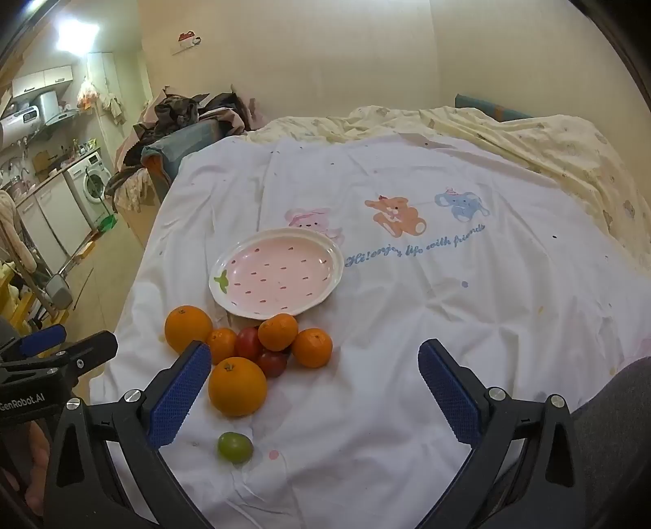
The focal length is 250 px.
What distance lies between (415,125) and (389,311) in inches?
41.34

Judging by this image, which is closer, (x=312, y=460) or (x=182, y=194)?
(x=312, y=460)

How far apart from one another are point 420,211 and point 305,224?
22.5cm

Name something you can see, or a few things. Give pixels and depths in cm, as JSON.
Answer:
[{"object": "white sheet", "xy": [407, 326], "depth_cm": 27.9}]

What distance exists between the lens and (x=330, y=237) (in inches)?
16.70

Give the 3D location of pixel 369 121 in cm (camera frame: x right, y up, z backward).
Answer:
(25.3, 70.6, -101.7)

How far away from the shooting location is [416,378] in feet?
0.733

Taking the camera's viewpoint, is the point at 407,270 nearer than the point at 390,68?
Yes

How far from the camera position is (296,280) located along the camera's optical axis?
14.68 inches

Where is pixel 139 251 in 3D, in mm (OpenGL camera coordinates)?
(-1211, 133, -1412)

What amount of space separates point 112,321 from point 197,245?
109.7 centimetres

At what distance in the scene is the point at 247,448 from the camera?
0.176 meters

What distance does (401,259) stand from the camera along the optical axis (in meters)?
0.366

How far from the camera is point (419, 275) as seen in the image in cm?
34.1

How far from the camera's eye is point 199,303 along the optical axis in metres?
0.336

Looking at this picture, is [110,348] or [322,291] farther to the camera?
[322,291]

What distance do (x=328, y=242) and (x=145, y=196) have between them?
0.770 metres

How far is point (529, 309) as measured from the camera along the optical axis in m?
0.245
